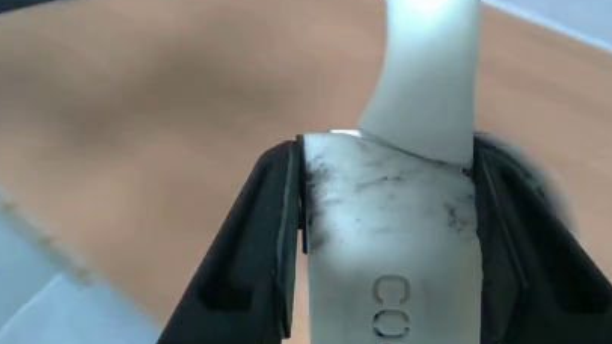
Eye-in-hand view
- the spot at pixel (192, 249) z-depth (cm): 50.3
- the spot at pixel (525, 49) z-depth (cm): 66.4
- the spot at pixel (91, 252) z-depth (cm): 51.1
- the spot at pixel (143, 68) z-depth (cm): 69.6
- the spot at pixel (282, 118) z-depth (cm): 61.7
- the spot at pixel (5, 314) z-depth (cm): 126.5
